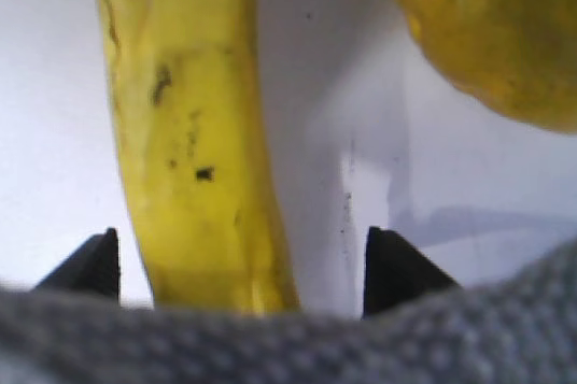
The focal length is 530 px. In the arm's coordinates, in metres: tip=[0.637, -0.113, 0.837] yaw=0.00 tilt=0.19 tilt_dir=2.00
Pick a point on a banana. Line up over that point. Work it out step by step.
Banana: pixel (188, 131)
Going straight down, the gripper lands at: (238, 265)
Gap right in the picture ≈ -0.009 m
Gap up in the picture ≈ 0.034 m
Picture right, in the arm's axes = (cos(yaw), sin(yaw)) = (cos(0.00), sin(0.00)) = (1.000, 0.000)
Picture up, in the arm's axes = (-sin(yaw), cos(yaw)) = (0.000, 1.000)
Move = gap right × picture right + gap up × picture up = -0.009 × (1.000, 0.000) + 0.034 × (0.000, 1.000) = (-0.009, 0.034) m
New position = tip + move = (0.637, -0.113) + (-0.009, 0.034) = (0.628, -0.079) m
Distance to move = √((-0.009)² + 0.034²) = 0.035 m
Lined up already (within 0.02 m)? 0.035 ≥ 0.02, so no
